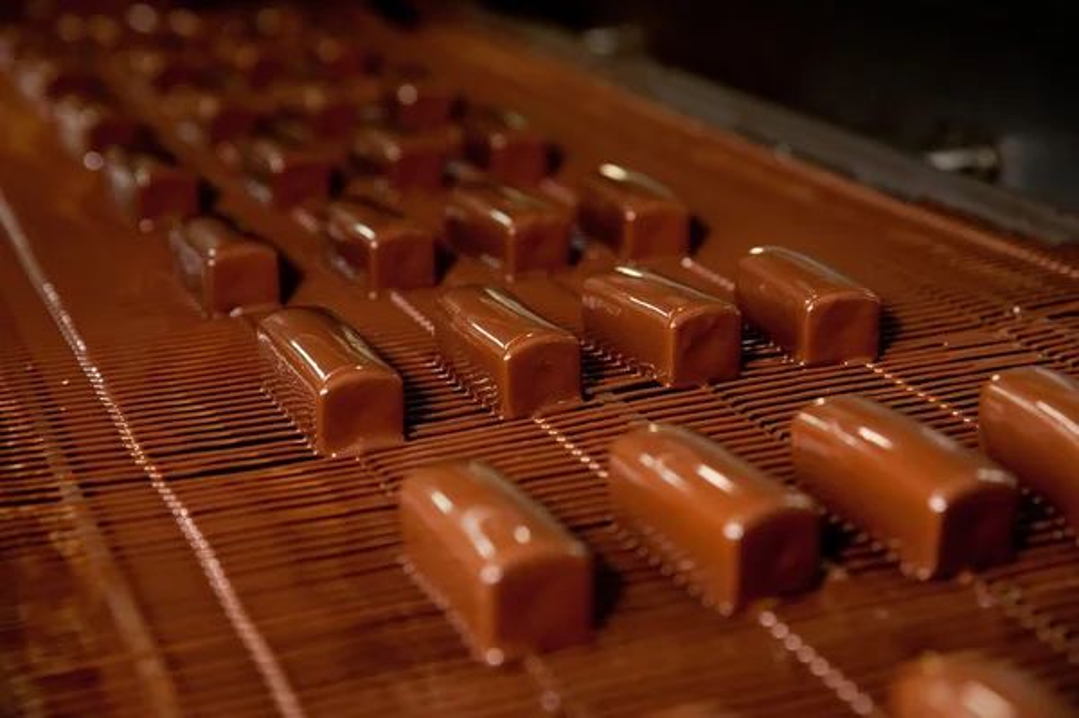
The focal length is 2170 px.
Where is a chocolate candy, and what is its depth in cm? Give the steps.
Position in the image: (907, 484)
Endpoints: (795, 418), (1011, 547)
Size in pixels = √((1011 - 795)² + (547 - 418)²) = 252 px
Physical size ≈ 3.4 cm
Depth = focal length × physical size / size in pixels = 2170 × 3.4 / 252 = 29.3 cm
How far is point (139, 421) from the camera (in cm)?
35.3
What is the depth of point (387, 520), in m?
0.316
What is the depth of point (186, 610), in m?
0.293
